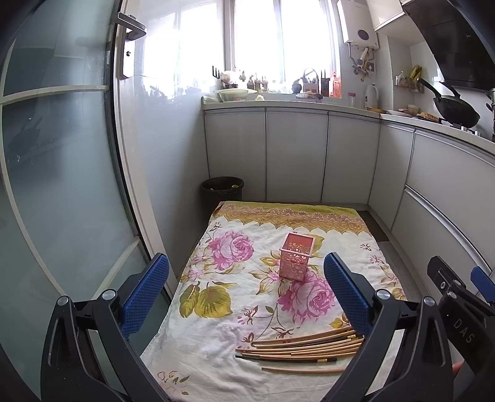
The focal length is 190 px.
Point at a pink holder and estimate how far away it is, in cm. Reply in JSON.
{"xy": [295, 259], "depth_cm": 43.4}
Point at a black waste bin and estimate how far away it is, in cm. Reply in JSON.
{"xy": [222, 192], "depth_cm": 103.1}
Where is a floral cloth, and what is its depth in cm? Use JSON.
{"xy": [216, 340], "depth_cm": 31.2}
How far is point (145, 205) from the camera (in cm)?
43.7
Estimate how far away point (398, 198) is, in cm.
86.6
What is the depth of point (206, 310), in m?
0.380
